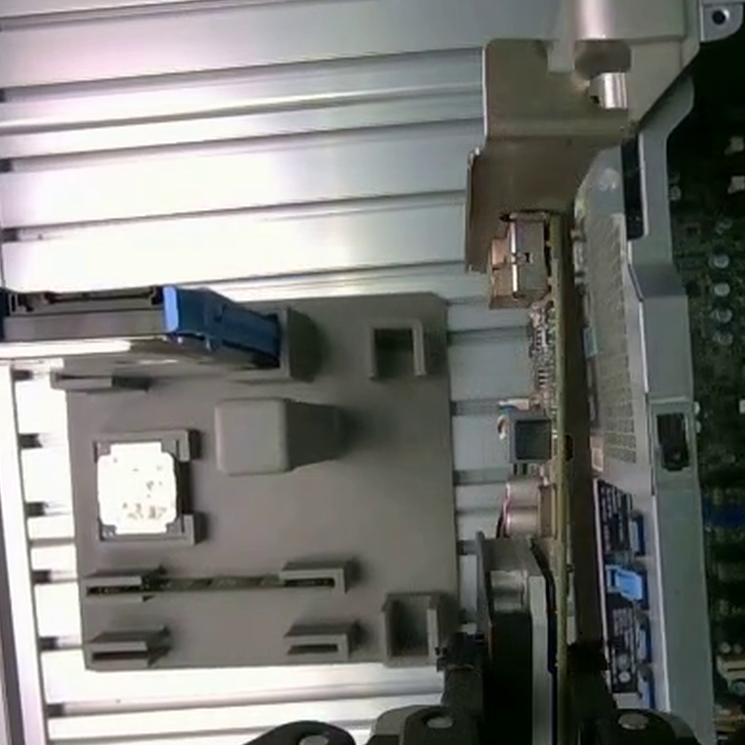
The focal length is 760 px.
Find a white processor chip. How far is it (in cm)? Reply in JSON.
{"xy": [135, 472], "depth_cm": 41.2}
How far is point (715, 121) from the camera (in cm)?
39.1
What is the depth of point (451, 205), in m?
0.426
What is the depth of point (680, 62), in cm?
25.8
